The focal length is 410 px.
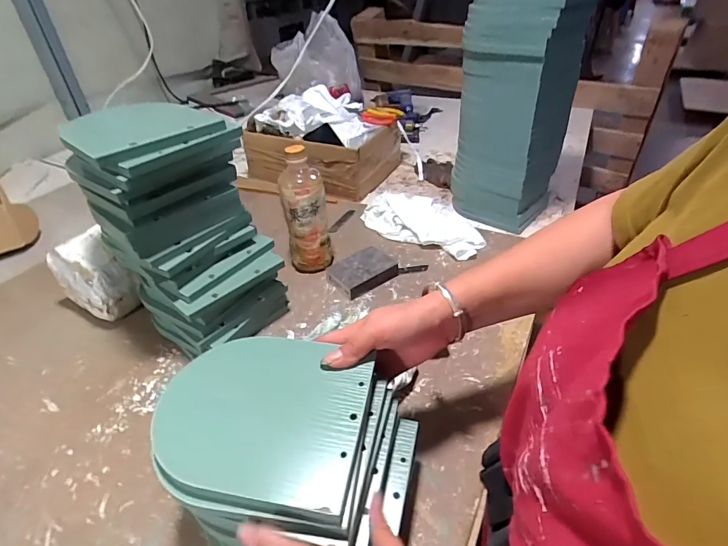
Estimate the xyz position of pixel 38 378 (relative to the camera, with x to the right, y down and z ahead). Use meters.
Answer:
(-0.433, 0.140, 0.544)

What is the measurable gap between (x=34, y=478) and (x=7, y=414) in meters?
0.115

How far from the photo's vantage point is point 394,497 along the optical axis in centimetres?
34.9

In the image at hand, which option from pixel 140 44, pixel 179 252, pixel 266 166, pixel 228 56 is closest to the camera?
pixel 179 252

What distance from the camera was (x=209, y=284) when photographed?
20.56 inches

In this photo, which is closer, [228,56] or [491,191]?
[491,191]

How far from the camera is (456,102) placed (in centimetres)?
139.7

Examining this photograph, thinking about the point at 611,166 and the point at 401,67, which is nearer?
the point at 611,166

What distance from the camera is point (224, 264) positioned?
54.3 centimetres

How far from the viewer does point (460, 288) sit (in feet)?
1.271

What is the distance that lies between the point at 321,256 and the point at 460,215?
0.327 meters

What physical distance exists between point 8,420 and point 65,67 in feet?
3.965

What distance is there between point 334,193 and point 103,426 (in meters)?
0.634

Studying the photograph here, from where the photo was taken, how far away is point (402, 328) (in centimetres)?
36.2

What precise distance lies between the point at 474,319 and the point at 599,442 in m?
0.215

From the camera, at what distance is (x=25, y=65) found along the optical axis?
46.96 inches

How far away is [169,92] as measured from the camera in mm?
1527

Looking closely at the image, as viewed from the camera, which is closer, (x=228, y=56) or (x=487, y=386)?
(x=487, y=386)

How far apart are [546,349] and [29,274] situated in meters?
0.848

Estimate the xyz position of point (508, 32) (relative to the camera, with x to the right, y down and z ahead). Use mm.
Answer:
(212, -352, 602)

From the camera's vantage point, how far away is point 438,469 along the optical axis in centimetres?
42.7

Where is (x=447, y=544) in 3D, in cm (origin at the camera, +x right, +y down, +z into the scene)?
(7.6, 24.6, 37.3)

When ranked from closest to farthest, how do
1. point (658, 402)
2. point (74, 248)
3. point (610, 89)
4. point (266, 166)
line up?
point (658, 402) → point (74, 248) → point (266, 166) → point (610, 89)
